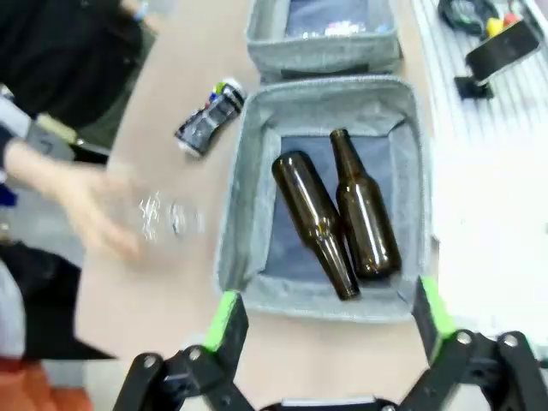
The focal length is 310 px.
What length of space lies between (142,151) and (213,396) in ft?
1.817

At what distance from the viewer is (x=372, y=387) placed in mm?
317

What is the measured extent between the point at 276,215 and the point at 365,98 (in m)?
0.199

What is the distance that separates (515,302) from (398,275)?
265 millimetres

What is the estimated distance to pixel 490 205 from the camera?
457 mm

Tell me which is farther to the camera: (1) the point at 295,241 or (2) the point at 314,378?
(1) the point at 295,241

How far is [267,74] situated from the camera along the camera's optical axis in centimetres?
45.4

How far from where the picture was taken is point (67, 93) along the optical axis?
57.0 centimetres

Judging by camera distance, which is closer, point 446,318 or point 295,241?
point 446,318

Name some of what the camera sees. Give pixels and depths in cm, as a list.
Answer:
- black can (208, 123): 46.4 cm

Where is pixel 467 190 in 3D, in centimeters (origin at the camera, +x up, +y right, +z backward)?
(3.5, 34.7, -48.2)

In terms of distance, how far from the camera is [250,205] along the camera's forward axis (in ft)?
1.369

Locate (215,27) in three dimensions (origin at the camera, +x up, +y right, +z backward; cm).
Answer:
(40.7, -13.2, -60.3)

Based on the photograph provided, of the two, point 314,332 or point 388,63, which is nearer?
point 314,332

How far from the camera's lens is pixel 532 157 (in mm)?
444

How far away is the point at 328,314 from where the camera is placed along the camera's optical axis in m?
0.283

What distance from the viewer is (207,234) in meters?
0.450

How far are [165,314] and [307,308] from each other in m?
0.245
